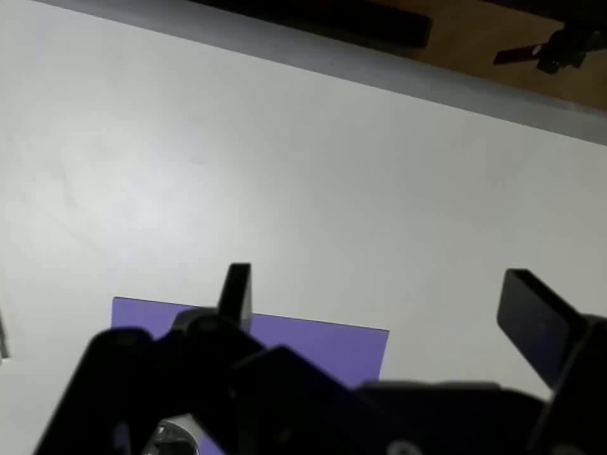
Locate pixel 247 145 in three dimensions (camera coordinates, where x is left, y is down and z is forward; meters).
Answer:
(0.058, -0.086, 0.481)

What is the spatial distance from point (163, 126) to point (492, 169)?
1.154 feet

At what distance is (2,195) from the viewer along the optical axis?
477mm

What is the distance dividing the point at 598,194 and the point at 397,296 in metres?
0.250

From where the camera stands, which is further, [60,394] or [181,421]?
[60,394]

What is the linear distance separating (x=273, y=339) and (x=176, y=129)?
26.3 centimetres

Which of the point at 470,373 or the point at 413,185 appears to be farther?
the point at 470,373

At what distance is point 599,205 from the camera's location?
0.533 metres

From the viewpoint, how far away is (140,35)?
443mm

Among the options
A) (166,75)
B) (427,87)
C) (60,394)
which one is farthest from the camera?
(60,394)

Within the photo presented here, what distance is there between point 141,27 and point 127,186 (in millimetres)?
158

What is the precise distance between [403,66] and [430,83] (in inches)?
1.33

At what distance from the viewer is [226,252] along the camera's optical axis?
0.513 m

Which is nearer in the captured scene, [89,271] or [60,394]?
[89,271]

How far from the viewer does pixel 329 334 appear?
1.813ft

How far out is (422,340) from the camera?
0.567m

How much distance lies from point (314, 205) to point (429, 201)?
0.126 meters

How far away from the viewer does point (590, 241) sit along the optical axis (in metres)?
0.544

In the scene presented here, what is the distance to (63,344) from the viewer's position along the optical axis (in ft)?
1.747

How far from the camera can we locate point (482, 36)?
138.4 centimetres

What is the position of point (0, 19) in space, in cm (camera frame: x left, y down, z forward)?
(28.4, -19.5, 43.0)

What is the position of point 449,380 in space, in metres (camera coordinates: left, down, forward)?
(-0.182, 0.191, 0.582)

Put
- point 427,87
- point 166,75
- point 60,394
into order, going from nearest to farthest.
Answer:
point 166,75 < point 427,87 < point 60,394
